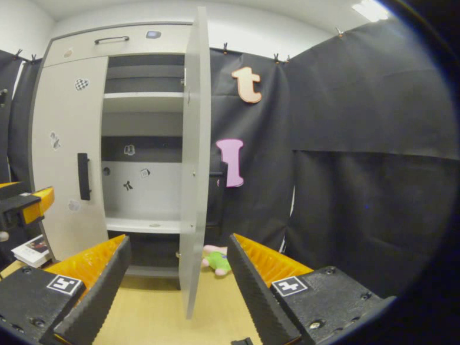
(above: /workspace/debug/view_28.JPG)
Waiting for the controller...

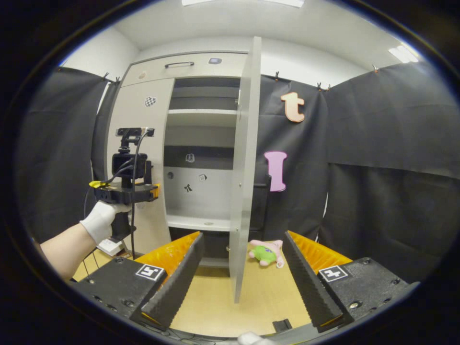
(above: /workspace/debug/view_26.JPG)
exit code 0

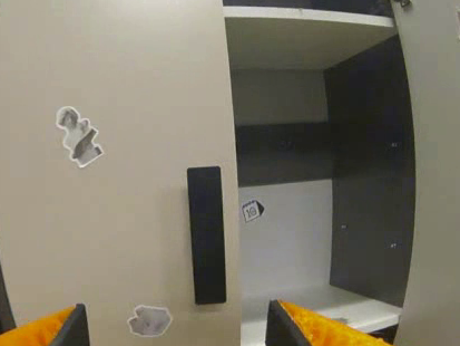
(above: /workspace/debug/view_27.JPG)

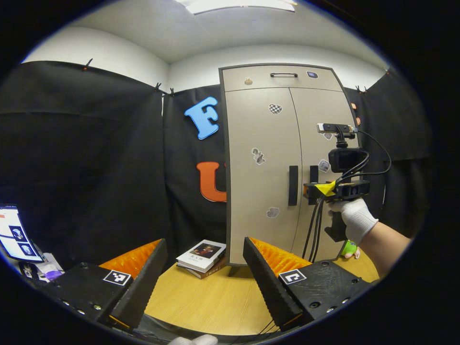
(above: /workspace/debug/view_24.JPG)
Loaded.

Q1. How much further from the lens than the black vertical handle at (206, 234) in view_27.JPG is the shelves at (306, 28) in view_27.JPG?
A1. about 7.5 centimetres

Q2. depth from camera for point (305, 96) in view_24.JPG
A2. about 46.6 centimetres

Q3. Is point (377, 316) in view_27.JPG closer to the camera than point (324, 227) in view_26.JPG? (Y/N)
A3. Y

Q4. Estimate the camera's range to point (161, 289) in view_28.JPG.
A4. about 62.9 centimetres

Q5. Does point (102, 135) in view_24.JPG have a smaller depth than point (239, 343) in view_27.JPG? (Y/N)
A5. N

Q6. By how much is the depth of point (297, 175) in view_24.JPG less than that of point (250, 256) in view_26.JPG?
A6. 31.0 centimetres

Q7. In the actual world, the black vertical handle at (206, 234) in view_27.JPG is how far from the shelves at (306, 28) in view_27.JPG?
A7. about 29.8 centimetres

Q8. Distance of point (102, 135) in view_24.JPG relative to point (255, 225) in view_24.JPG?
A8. about 88.5 centimetres

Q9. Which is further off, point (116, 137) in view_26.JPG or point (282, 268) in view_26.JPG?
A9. point (282, 268) in view_26.JPG

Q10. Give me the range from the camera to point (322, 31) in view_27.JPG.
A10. about 41.3 centimetres

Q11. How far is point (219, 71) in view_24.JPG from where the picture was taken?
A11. about 52.5 centimetres

